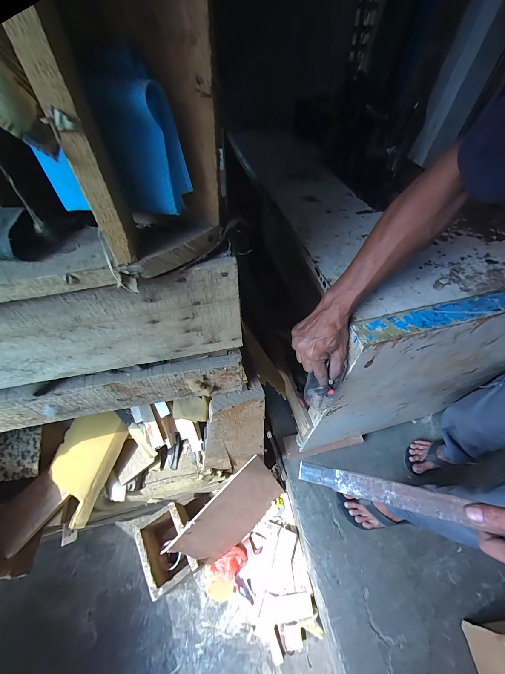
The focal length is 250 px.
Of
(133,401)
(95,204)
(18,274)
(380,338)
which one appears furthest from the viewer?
(133,401)

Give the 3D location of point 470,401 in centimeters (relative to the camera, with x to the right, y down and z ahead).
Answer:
(53.8, 16.0, 59.9)

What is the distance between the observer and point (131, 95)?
17.4cm

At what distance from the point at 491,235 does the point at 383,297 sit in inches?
15.03

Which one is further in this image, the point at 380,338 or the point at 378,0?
the point at 378,0

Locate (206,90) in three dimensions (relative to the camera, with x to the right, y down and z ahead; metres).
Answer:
(-0.034, -0.184, 0.194)

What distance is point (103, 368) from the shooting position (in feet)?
1.182

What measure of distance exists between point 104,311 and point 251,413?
0.338 meters

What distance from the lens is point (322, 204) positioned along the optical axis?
0.690 meters

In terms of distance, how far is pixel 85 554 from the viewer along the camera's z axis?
859 millimetres

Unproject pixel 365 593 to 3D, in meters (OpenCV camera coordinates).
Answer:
(0.326, 0.740, 0.692)

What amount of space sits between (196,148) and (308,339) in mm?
287

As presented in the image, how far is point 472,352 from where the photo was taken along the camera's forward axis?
0.537m

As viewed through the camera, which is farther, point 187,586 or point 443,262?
point 187,586

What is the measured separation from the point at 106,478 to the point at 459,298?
89.3cm

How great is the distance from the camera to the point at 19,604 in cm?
79.2

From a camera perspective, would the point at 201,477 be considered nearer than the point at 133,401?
No

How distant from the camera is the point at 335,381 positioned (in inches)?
17.15

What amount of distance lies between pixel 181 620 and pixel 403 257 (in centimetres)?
115.7

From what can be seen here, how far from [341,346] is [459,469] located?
0.894 meters

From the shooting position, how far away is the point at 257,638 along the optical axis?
2.357 feet

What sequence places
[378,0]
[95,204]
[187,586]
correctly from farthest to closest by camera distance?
1. [378,0]
2. [187,586]
3. [95,204]

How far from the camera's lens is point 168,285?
0.280 metres
